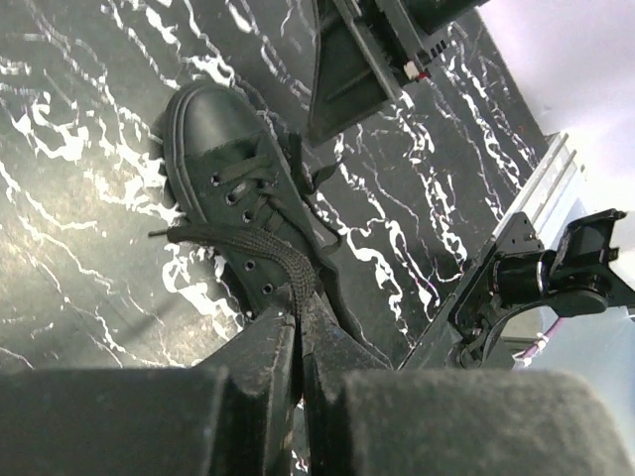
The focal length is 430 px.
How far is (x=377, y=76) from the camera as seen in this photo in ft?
0.84

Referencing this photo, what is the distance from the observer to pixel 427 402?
33mm

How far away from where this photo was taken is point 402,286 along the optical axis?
1.403 ft

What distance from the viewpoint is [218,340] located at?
0.32 meters

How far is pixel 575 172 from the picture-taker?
66.1 centimetres

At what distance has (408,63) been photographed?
0.861 feet

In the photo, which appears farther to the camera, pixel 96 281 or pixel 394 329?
pixel 394 329

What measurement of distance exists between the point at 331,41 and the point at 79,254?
0.21 metres

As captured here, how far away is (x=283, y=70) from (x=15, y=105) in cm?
21.1

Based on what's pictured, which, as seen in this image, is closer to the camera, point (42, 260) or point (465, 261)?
point (42, 260)

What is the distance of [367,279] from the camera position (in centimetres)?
40.4

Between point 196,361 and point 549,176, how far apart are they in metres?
0.55

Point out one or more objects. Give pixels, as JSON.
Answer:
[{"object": "laces", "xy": [258, 242]}]

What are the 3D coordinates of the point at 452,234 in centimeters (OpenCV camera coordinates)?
(15.0, -0.4, 48.2)

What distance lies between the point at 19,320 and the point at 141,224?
0.308 ft

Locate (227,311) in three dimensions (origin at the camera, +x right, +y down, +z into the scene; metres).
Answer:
(-0.068, 0.056, 0.322)

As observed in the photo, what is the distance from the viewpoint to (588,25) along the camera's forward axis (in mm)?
539

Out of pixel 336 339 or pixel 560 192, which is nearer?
pixel 336 339
